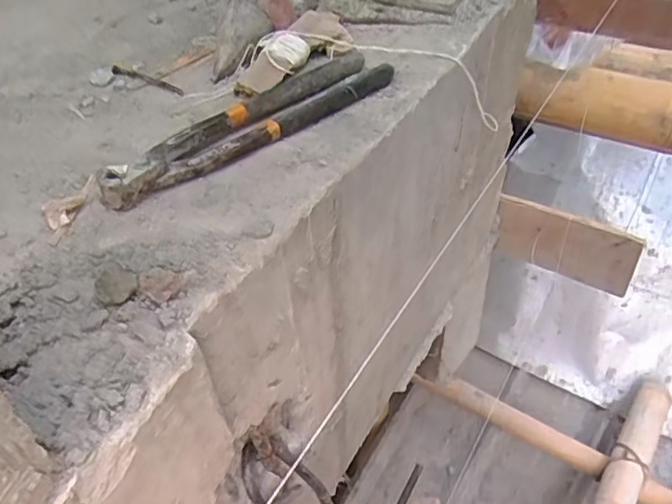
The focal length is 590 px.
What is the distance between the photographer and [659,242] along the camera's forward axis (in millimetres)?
1434

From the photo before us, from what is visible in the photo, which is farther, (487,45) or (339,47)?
(487,45)

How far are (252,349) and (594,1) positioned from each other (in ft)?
1.690

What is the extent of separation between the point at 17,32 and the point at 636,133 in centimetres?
81.2

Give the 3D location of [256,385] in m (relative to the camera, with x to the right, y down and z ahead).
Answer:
(-0.048, 0.080, 0.352)

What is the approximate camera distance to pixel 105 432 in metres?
0.234

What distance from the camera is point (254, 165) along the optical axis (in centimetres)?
36.0

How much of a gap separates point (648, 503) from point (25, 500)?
1549mm

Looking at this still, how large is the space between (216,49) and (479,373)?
1.446 m

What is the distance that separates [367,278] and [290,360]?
10.1 centimetres

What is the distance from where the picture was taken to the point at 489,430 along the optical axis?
164.1cm

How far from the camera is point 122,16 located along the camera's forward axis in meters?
0.539

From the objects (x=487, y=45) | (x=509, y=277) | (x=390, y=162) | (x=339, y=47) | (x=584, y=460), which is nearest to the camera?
(x=390, y=162)

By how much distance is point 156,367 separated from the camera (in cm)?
25.6

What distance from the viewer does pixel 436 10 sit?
1.633 feet

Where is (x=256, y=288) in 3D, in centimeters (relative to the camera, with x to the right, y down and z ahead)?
(-4.2, 1.9, 31.1)

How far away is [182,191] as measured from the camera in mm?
346

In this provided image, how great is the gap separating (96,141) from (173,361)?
201 mm

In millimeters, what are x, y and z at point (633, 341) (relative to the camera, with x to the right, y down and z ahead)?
(774, 233, 1522)

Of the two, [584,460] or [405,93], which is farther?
[584,460]

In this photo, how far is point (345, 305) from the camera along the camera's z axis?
437 millimetres

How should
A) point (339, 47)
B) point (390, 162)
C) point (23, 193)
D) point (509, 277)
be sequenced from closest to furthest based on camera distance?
point (23, 193) < point (390, 162) < point (339, 47) < point (509, 277)

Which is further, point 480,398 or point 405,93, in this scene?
point 480,398
